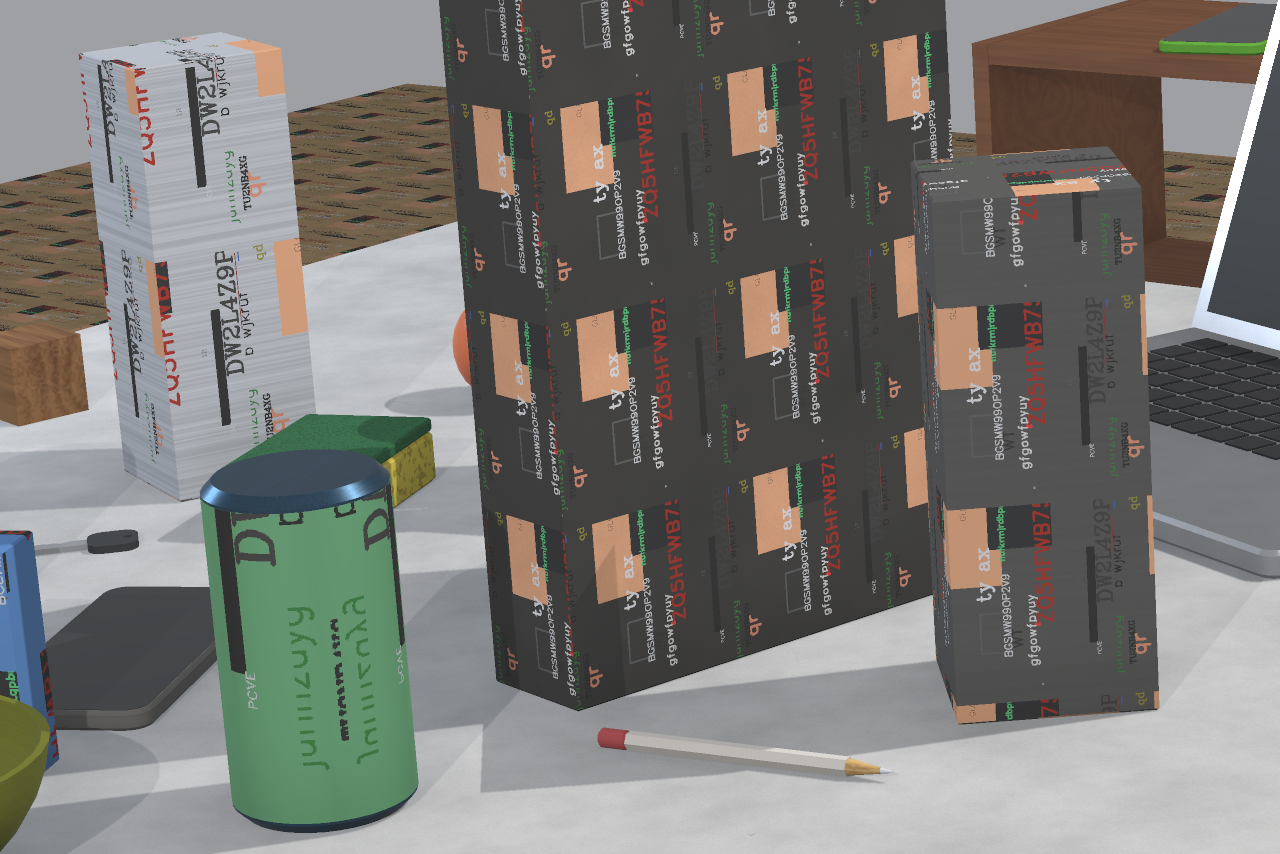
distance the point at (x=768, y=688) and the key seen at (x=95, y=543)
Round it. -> 0.4 meters
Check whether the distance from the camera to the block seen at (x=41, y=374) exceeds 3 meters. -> No
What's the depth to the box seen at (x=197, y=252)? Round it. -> 1.7 meters
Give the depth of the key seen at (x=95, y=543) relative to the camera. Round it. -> 1.6 meters
